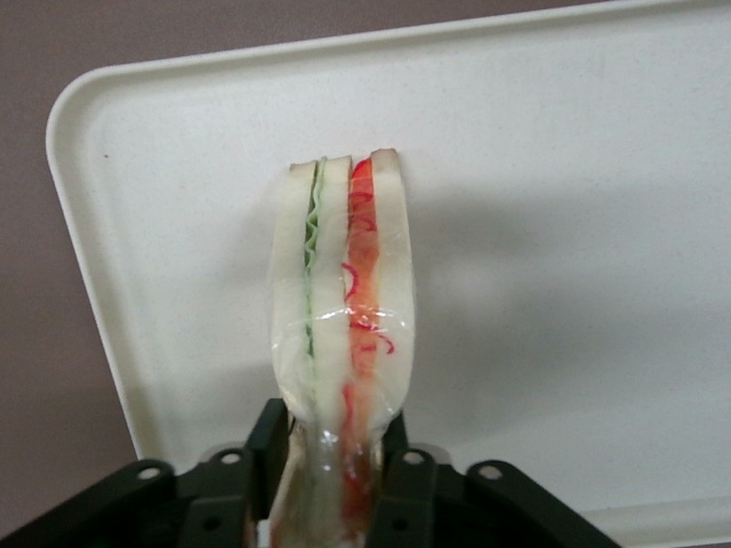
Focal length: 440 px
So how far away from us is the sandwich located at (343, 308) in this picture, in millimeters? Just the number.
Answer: 140
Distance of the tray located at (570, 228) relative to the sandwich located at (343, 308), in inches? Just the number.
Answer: 4.8
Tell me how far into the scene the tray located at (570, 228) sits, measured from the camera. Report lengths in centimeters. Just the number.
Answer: 20.2
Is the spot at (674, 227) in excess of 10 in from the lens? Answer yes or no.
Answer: No
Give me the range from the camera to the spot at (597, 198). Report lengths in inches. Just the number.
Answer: 7.8
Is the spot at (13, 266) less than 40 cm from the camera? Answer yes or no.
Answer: Yes
